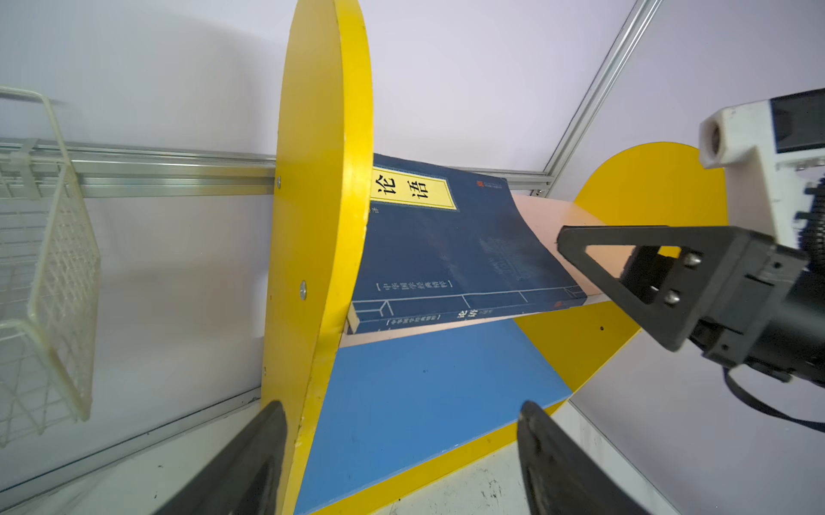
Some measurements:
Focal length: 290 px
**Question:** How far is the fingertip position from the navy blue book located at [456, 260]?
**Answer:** Something like 11.4 cm.

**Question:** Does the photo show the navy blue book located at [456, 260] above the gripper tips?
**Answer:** Yes.

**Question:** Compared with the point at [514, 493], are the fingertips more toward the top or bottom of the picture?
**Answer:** The fingertips are nearer the top of the picture than the point at [514, 493].

